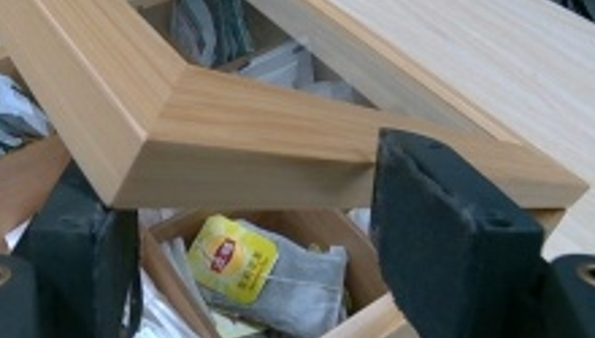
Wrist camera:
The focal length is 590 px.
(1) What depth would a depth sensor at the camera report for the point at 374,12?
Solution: approximately 47.6 cm
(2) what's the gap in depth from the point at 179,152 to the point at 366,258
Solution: approximately 15.9 cm
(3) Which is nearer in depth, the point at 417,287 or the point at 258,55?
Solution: the point at 417,287
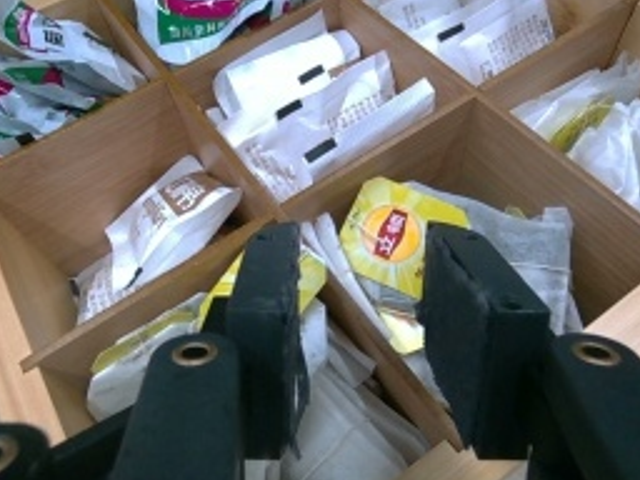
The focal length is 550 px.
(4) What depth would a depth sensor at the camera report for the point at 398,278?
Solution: approximately 14.7 cm
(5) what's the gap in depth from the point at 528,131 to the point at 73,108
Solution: approximately 2.9 cm
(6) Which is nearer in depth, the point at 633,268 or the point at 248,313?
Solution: the point at 248,313
